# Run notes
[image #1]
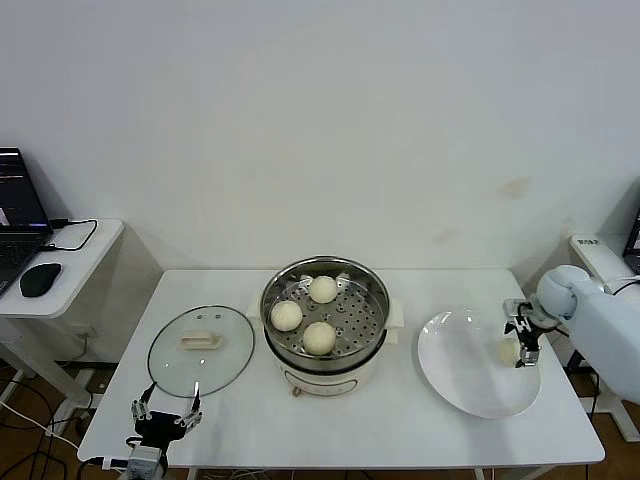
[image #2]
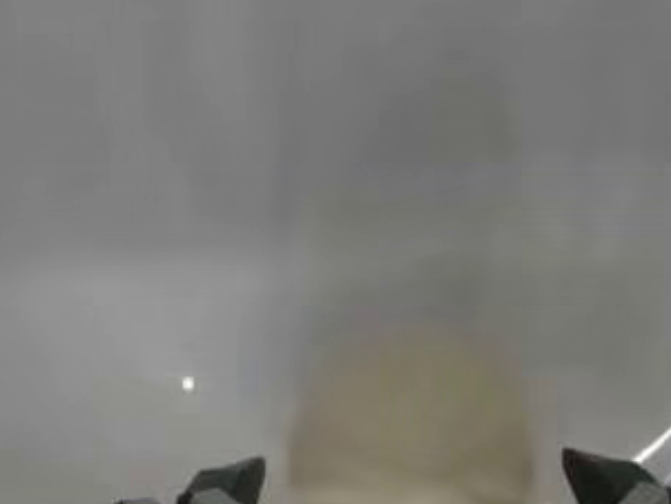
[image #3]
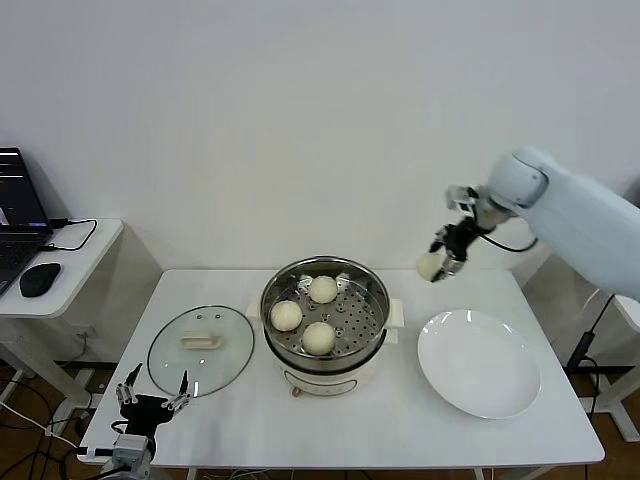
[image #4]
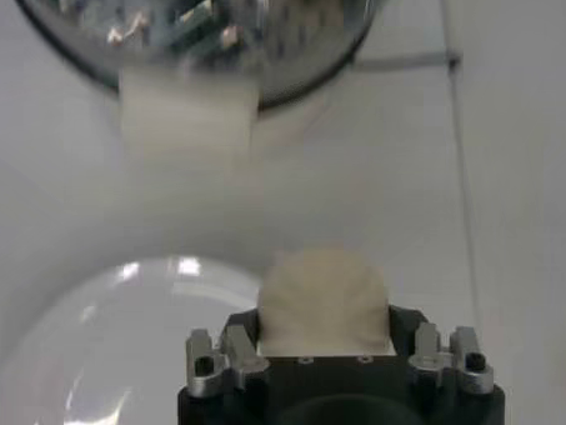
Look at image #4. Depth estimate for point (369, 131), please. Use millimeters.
Around 495mm.
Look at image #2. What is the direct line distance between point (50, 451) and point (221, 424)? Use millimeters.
Somewhere around 55mm.
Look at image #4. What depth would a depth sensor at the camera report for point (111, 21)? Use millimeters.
Depth: 233mm.
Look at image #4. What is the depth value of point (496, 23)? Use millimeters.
The depth is 445mm.
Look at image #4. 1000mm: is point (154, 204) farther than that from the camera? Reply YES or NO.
NO
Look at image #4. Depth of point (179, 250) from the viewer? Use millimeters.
Its depth is about 439mm.
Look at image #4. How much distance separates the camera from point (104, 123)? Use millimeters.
It's 451mm away.
